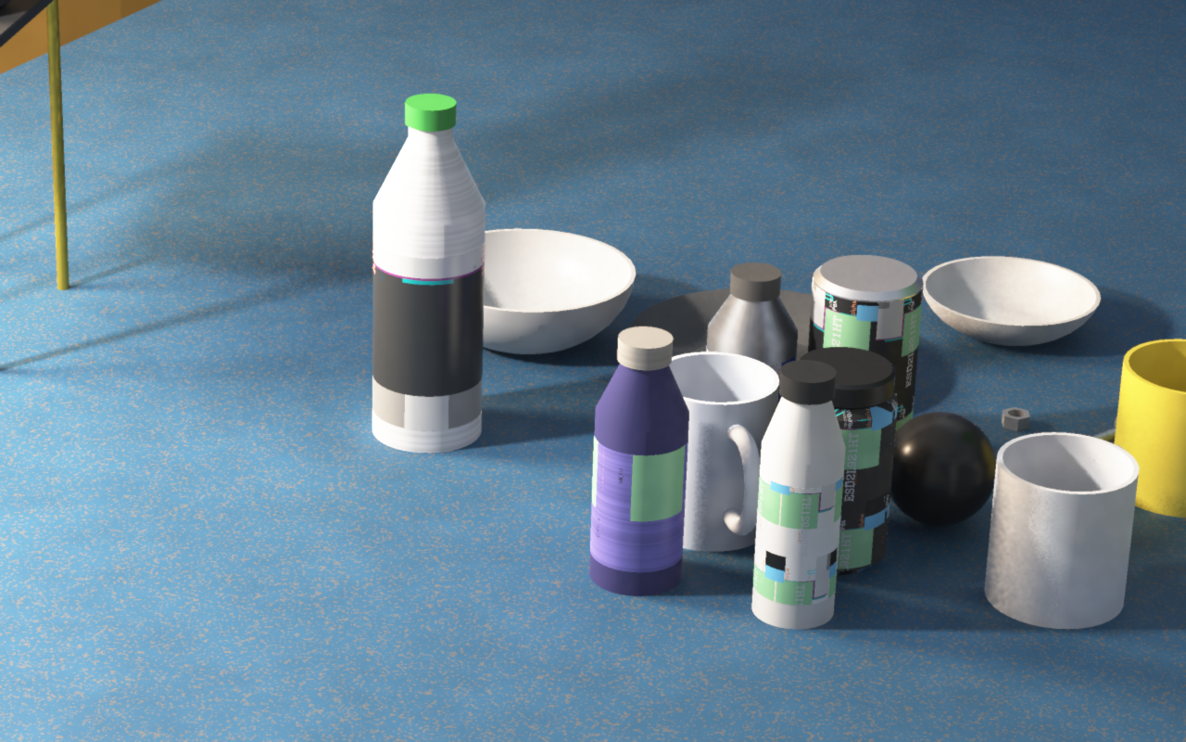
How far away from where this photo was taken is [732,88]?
2.556 m

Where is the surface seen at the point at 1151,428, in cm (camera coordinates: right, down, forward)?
(32.9, 3.4, 186.2)

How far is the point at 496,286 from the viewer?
2125mm

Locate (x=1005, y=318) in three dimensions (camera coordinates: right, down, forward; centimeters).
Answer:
(27.8, -3.5, 213.0)

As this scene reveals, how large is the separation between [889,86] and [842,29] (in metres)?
0.150

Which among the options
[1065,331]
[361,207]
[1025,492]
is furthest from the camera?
[361,207]

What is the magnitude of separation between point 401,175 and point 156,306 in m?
0.312

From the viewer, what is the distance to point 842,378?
1.750 meters

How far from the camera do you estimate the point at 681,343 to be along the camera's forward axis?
6.773 ft

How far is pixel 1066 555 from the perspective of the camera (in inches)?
67.91

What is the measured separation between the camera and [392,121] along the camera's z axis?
2460mm

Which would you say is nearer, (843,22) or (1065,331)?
(1065,331)

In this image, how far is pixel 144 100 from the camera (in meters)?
2.484

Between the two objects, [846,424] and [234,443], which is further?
[234,443]

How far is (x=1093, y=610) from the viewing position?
1.743 metres

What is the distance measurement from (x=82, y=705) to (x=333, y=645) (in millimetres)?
143

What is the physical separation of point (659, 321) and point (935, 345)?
18.6 centimetres

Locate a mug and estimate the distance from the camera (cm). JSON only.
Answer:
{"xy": [1061, 530], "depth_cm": 171.9}
